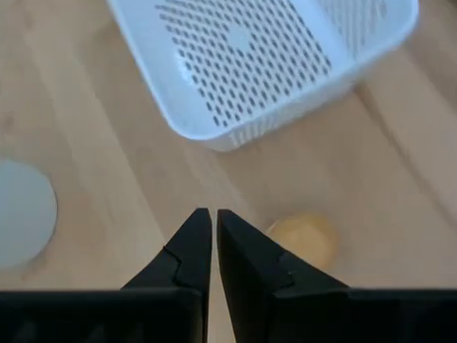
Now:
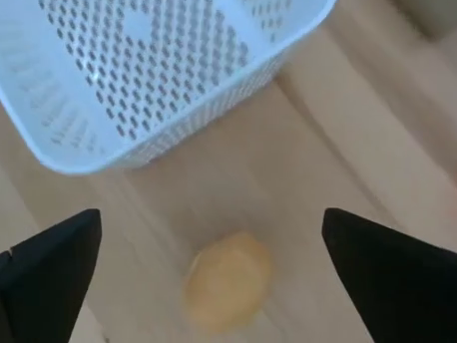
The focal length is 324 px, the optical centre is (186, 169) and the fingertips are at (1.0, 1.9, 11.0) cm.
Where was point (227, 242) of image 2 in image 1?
[298, 217]
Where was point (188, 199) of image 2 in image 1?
[265, 181]
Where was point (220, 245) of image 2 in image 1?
[291, 220]
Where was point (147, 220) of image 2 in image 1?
[230, 194]
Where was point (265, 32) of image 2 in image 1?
[349, 48]
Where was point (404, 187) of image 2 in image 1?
out of view
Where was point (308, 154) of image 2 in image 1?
[378, 156]
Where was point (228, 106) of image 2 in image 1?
[309, 108]
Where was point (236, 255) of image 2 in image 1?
[306, 228]
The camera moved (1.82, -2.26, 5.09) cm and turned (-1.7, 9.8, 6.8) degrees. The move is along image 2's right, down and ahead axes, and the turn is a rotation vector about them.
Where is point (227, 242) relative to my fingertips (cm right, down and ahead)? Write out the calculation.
In image 1: (298, 217)
Lens distortion: small
Corrected for the turn = (298, 217) rotated by (1.7, -9.8, -6.8) degrees = (243, 196)
Shift in y = 196 - 242 = -46 px
Pixels from centre = 196 - 169 = 27 px
Depth = (focal length × move down - pixels from centre × move ahead) / shift = (324 × (-2.26) - 27 × 5.09) / (-46) = (-732.24 - 137.43) / (-46) = -869.67 / (-46) = 18.9 cm
Right of the camera = (x - centre x) × depth / focal length = (227 - 186) × 18.9 / 324 = 2.4 cm
Down from the camera = (y - centre y) × depth / focal length = (242 - 169) × 18.9 / 324 = 4.3 cm
Offset = (right, down, depth) - fingertips = (2.4, 4.3, 18.9) - (1.0, 1.9, 11.0) = (1.4, 2.4, 7.9) cm
Between the fingers? no
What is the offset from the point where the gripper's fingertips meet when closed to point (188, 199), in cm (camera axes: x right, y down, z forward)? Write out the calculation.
In image 1: (265, 181)
Lens distortion: small
Corrected for the turn = (265, 181) rotated by (1.7, -9.8, -6.8) degrees = (208, 165)
Shift in y = 165 - 199 = -34 px
Pixels from centre = 165 - 169 = -4 px
Depth = (focal length × move down - pixels from centre × move ahead) / shift = (324 × (-2.26) - (-4) × 5.09) / (-34) = (-732.24 - (-20.36)) / (-34) = -711.88 / (-34) = 20.9 cm
Right of the camera = (x - centre x) × depth / focal length = (188 - 186) × 20.9 / 324 = 0.1 cm
Down from the camera = (y - centre y) × depth / focal length = (199 - 169) × 20.9 / 324 = 1.9 cm
Offset = (right, down, depth) - fingertips = (0.1, 1.9, 20.9) - (1.0, 1.9, 11.0) = (-0.9, 0.0, 9.9) cm
Between the fingers? no
